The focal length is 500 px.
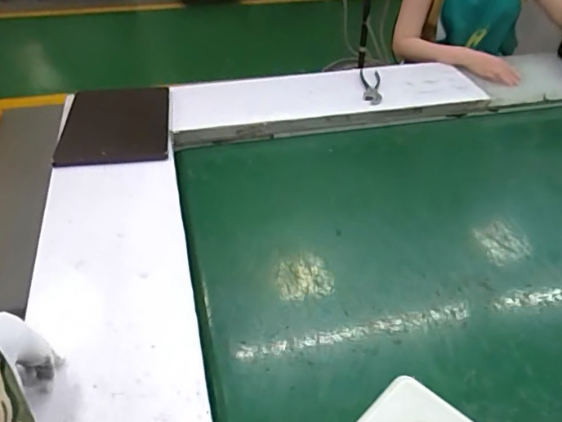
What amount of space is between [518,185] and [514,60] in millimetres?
586

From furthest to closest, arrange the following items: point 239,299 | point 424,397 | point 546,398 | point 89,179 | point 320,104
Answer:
point 320,104
point 89,179
point 239,299
point 546,398
point 424,397

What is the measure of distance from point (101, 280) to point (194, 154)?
1.574 feet

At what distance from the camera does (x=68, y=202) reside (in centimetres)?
95.5

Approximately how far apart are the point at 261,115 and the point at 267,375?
2.447 feet

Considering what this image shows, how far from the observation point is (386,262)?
36.36 inches

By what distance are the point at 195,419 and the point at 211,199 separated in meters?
0.54

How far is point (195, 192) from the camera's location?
1099mm

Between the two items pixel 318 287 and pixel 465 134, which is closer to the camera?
pixel 318 287

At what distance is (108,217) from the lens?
92.6cm

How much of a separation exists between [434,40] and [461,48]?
127mm

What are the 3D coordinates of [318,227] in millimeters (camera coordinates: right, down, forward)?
(77, 34, 1003)

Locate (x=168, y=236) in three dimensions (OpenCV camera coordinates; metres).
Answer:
(-0.202, 0.046, 0.897)

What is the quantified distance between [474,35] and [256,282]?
1.20 m

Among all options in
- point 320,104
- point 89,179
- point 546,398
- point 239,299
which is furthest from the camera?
point 320,104

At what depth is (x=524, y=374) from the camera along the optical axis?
0.75m

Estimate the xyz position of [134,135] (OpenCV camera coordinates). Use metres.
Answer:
(-0.344, -0.177, 1.168)

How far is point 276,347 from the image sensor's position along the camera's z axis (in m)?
0.77

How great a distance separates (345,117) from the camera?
130.1 cm

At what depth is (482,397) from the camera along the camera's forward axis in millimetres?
712

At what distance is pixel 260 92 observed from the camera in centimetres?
137.2

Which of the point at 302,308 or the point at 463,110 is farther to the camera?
the point at 463,110

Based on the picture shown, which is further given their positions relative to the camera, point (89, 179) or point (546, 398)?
point (89, 179)
